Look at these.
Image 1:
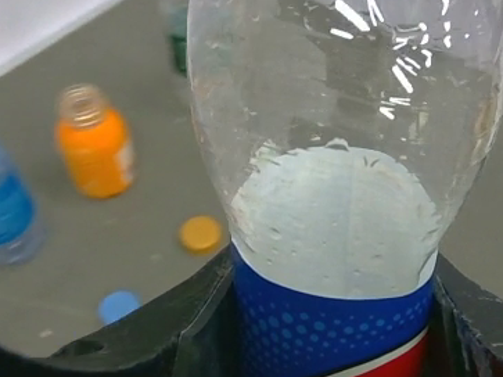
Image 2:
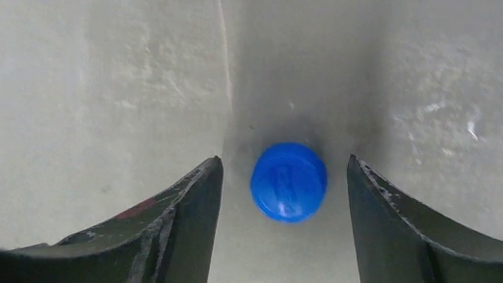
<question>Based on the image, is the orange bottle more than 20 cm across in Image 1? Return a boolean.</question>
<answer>false</answer>
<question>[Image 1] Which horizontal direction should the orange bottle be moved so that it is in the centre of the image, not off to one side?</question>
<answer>right</answer>
